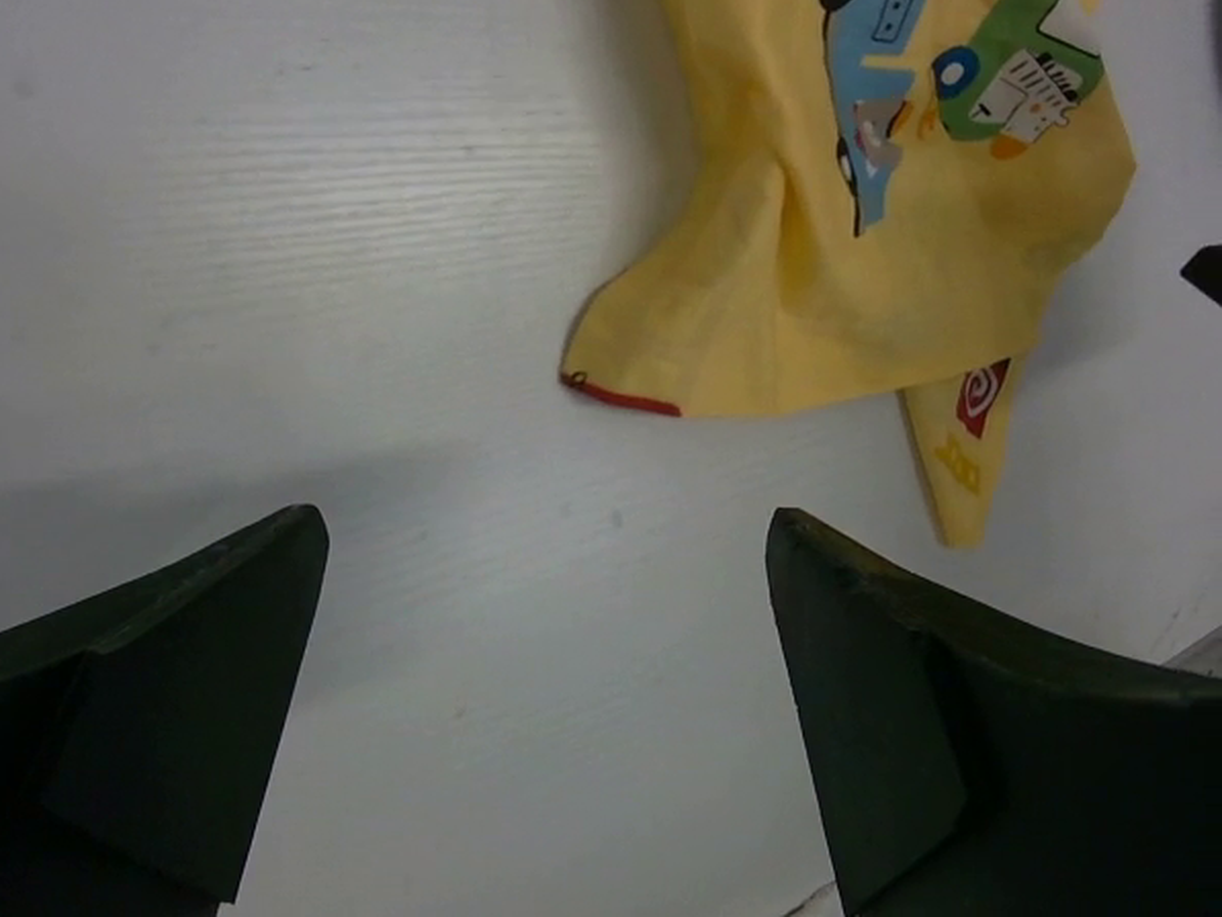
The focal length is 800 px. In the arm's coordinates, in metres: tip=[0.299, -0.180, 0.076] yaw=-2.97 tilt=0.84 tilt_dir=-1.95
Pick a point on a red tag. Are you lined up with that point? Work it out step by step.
Red tag: pixel (983, 385)
Going straight down, the gripper lands at: (405, 449)
Gap right in the picture ≈ 0.249 m
Gap up in the picture ≈ 0.000 m
Picture right, in the arm's axes = (cos(yaw), sin(yaw)) = (cos(-2.97), sin(-2.97)) = (-0.985, -0.171)
Picture up, in the arm's axes = (-sin(yaw), cos(yaw)) = (0.171, -0.985)
Move = gap right · picture right + gap up · picture up = 0.249 · (-0.985, -0.171) + 0.000 · (0.171, -0.985) = (-0.245, -0.043) m
Goal = tip + move = (0.299, -0.180) + (-0.245, -0.043) = (0.054, -0.223) m
Length of the move = √((-0.245)² + (-0.043)²) = 0.249 m
Lined up (within 0.02 m)? 0.249 ≥ 0.02, so no
